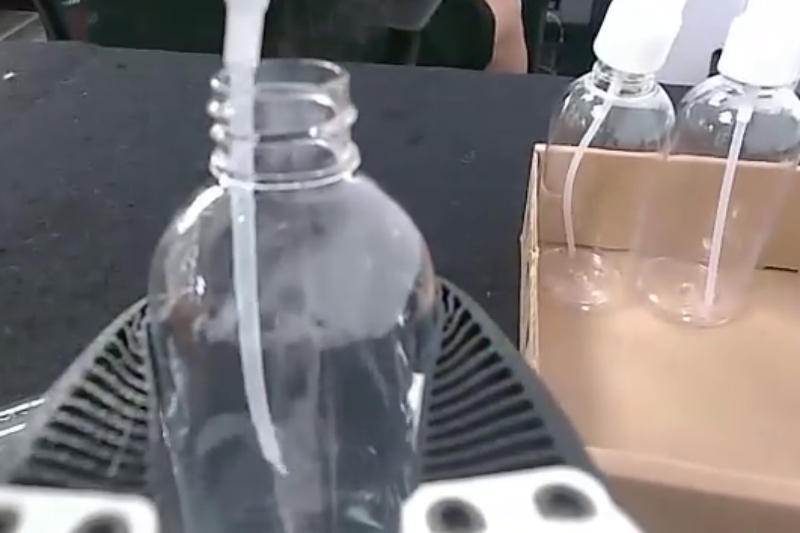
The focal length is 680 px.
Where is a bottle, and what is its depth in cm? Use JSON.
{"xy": [288, 419], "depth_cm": 10.1}
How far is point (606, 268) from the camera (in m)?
0.34
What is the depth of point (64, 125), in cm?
48.1
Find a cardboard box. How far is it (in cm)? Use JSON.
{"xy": [699, 422], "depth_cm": 28.4}
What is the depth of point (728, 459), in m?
0.27
